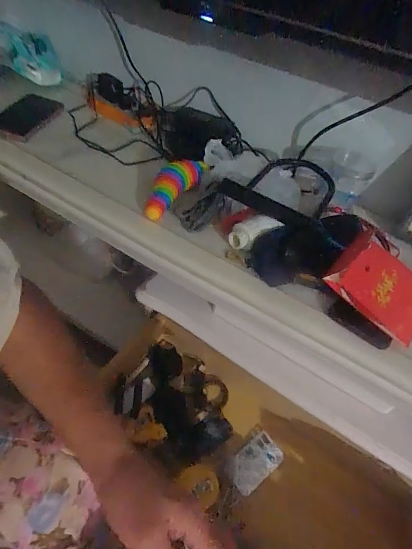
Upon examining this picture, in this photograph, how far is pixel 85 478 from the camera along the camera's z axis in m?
0.316

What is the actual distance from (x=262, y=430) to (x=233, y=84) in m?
0.674

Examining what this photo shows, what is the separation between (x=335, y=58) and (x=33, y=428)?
1.943ft

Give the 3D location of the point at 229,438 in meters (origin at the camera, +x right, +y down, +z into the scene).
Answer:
(0.040, 0.279, 0.602)

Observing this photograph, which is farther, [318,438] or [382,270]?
[318,438]

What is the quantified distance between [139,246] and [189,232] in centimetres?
7.5

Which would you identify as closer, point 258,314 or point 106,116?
point 258,314

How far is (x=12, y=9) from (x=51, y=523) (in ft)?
2.981

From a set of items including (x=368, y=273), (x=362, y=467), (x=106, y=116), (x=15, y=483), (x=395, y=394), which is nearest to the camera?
(x=15, y=483)

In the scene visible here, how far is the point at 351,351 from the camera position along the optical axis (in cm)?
42.1

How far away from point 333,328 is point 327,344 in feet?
0.069

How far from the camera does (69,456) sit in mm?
315

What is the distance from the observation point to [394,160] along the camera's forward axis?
56.0cm

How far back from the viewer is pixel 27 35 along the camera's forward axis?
703 mm

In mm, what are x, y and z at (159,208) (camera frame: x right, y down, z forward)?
(-70, -100, 526)

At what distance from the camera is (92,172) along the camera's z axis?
0.575 metres

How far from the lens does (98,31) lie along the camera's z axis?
26.38 inches

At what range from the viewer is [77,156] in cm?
59.9

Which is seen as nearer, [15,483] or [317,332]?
[15,483]

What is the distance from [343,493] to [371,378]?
24.3 centimetres

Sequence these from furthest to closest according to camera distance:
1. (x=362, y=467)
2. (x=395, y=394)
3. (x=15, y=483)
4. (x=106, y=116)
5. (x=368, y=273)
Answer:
1. (x=106, y=116)
2. (x=362, y=467)
3. (x=368, y=273)
4. (x=395, y=394)
5. (x=15, y=483)

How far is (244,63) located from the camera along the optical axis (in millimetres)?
622

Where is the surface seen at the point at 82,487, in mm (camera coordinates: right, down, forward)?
(-109, 189, 313)
